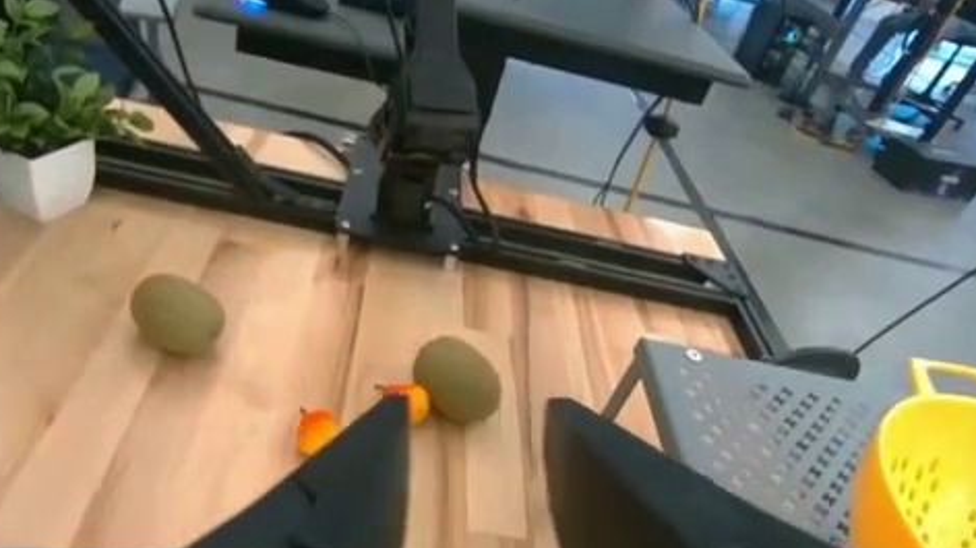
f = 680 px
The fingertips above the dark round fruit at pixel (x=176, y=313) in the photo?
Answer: No.
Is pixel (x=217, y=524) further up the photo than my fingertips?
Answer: No.
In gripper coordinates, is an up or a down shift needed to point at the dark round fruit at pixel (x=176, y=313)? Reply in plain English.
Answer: Move down.
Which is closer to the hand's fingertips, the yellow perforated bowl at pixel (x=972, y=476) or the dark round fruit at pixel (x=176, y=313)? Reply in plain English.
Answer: The yellow perforated bowl, it's closer.
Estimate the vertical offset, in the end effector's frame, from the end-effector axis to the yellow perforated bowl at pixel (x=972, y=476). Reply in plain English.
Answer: It's 11.7 cm down in the gripper's frame.
